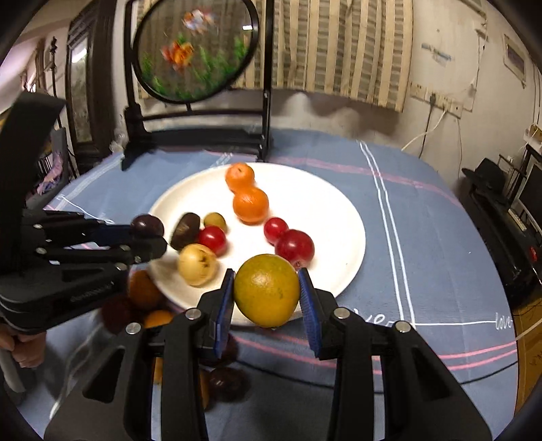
[request] What depth would a depth sensor at the camera report for the blue tablecloth near (423, 217)? Answer in a sentence.
[reply] From the lens, the blue tablecloth near (423, 217) is about 264 mm away.
[request] Find the distance between the blue tablecloth near (423, 217) and the surface at (205, 186). Answer in a sentence.
[reply] The vector from the blue tablecloth near (423, 217) to the surface at (205, 186) has a length of 347 mm.
[request] Find the distance between the surface at (362, 92) and the camera. Answer in a sentence.
[reply] Measured from the camera, the surface at (362, 92) is 649 mm away.
[request] Which sits further from the lens, the surface at (285, 347) or the surface at (192, 261)? Answer in a sentence.
[reply] Seen from the camera, of the surface at (192, 261) and the surface at (285, 347) the further one is the surface at (192, 261).
